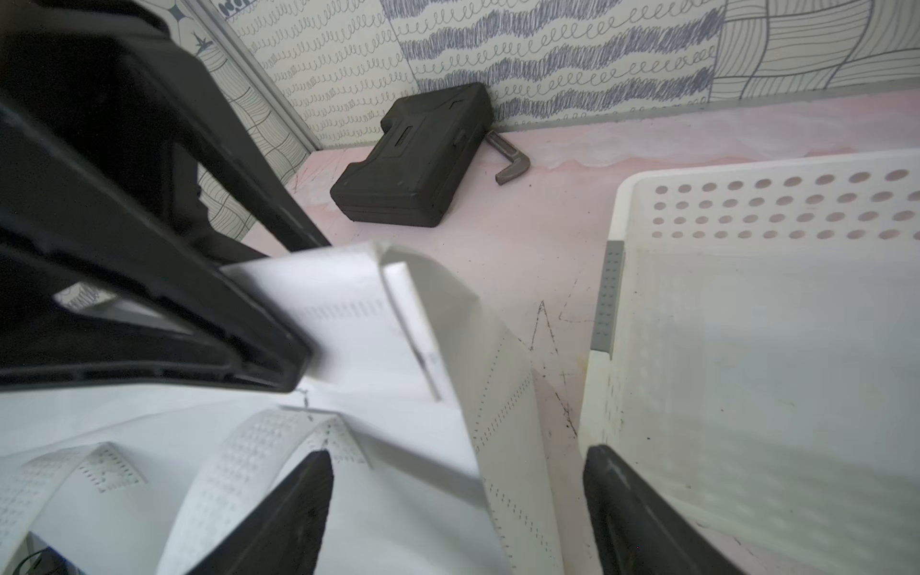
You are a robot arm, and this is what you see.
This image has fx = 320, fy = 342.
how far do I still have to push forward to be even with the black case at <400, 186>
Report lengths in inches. About 14.3 in.
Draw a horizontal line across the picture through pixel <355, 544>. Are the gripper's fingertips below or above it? Above.
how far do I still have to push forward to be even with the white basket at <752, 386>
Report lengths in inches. About 4.2 in.
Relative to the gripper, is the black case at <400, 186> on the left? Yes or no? Yes.
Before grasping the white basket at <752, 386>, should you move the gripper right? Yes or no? Yes.
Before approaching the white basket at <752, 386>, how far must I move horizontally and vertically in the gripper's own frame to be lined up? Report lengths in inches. 8.0 in to the right, 2.8 in down.
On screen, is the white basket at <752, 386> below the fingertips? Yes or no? No.
